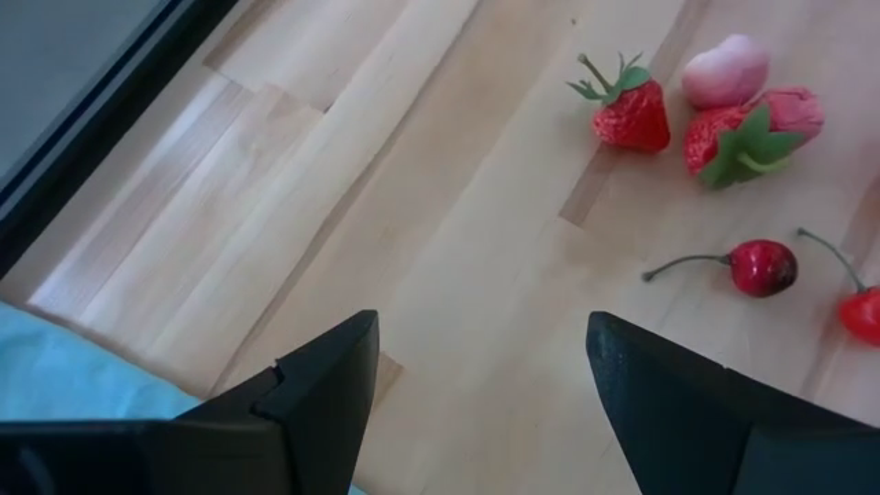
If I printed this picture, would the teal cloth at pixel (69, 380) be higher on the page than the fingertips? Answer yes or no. No
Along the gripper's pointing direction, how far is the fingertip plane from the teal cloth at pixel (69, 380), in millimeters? 75 millimeters
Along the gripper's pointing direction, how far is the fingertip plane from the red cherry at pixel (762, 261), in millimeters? 64 millimeters
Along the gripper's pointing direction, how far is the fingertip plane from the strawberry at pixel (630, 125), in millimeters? 103 millimeters
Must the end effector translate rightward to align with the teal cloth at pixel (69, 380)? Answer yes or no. No
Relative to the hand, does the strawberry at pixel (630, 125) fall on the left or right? Right
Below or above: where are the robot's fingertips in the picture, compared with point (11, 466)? Above
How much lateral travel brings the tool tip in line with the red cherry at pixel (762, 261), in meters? 0.114 meters right
